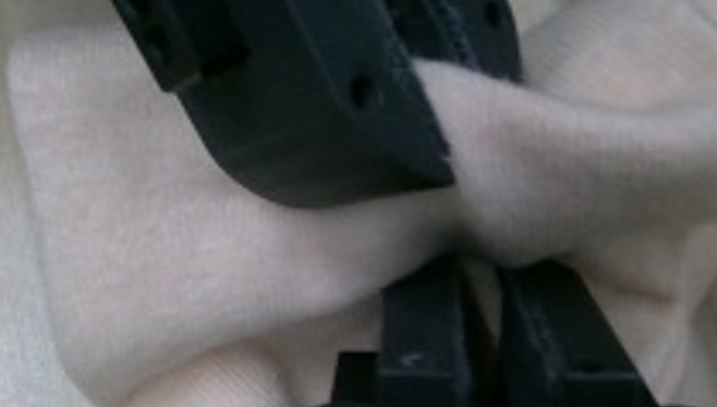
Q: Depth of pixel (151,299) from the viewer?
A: Approximately 0.082 m
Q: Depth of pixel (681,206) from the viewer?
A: Approximately 0.074 m
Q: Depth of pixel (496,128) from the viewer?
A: Approximately 0.069 m
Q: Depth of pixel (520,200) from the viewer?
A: Approximately 0.072 m
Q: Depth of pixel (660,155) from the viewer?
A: Approximately 0.070 m
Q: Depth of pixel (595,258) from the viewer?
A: Approximately 0.085 m
